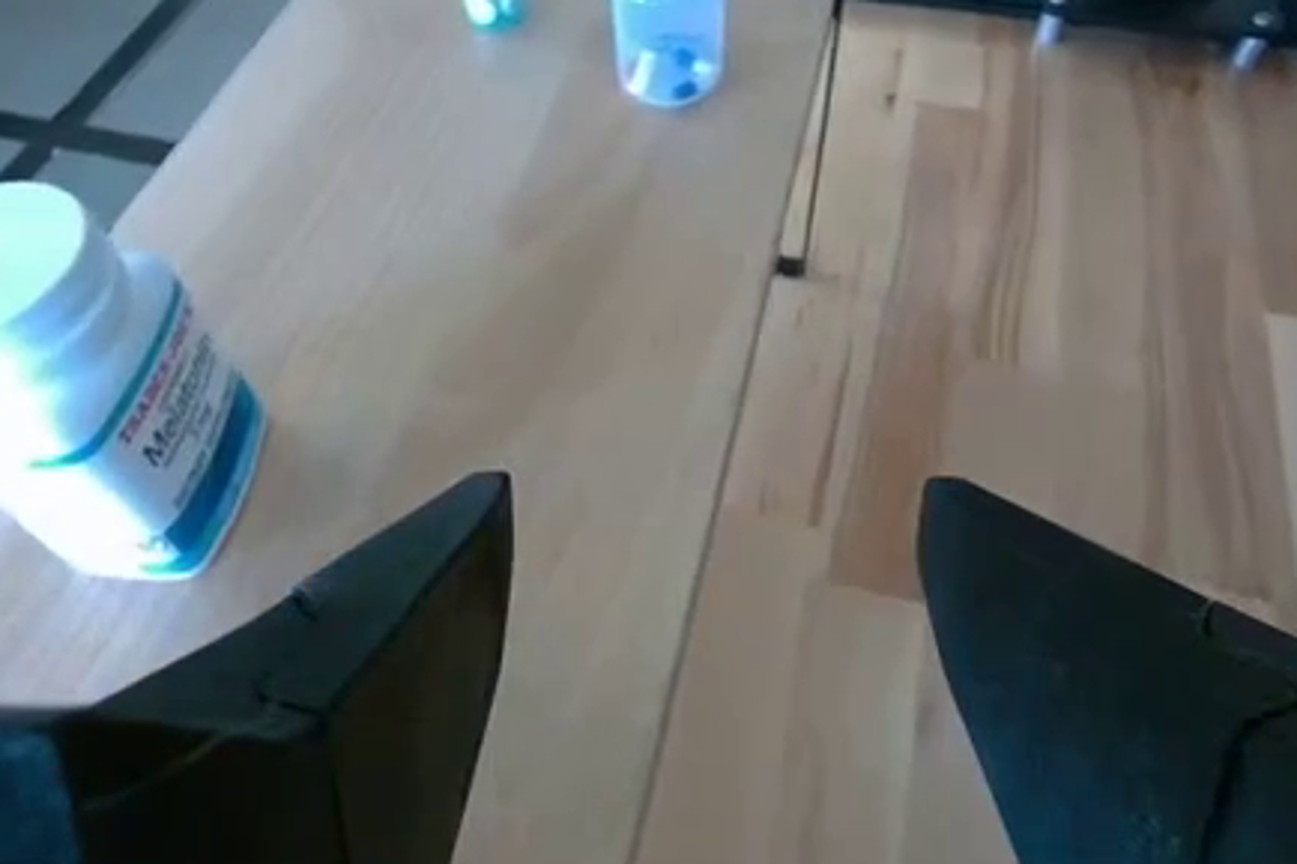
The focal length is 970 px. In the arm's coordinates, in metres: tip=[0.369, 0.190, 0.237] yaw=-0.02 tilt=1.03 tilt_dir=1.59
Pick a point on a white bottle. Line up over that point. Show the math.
White bottle: pixel (61, 378)
Going straight down, the gripper lands: below the picture
Error right in the picture ~ -0.118 m
Error up in the picture ~ 0.052 m
Picture right, in the arm's axes = (cos(yaw), sin(yaw)) = (cos(-0.02), sin(-0.02)) = (1.000, -0.020)
Picture up, in the arm's axes = (-sin(yaw), cos(yaw)) = (0.020, 1.000)
Move = error right * picture right + error up * picture up = -0.118 * (1.000, -0.020) + 0.052 * (0.020, 1.000) = (-0.117, 0.054) m
New position = tip + move = (0.369, 0.190) + (-0.117, 0.054) = (0.252, 0.244) m
Distance to move = sqrt((-0.117)**2 + 0.054**2) = 0.129 m
Lined up before moving (within 0.02 m)? 0.129 >= 0.02, so no
